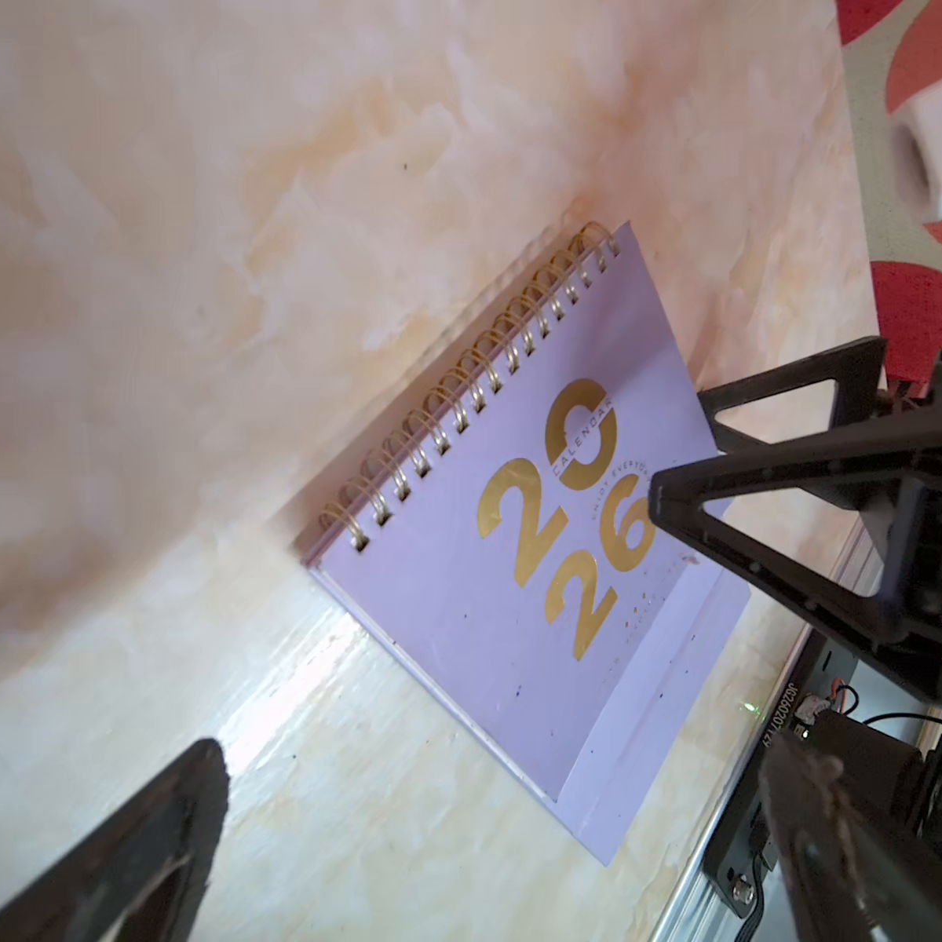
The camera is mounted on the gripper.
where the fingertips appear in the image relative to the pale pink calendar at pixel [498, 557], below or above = Below.
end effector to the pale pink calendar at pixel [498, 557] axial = 8.3 centimetres.
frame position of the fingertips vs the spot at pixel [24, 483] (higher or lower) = Lower.
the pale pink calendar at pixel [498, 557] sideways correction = 0.4 centimetres right.
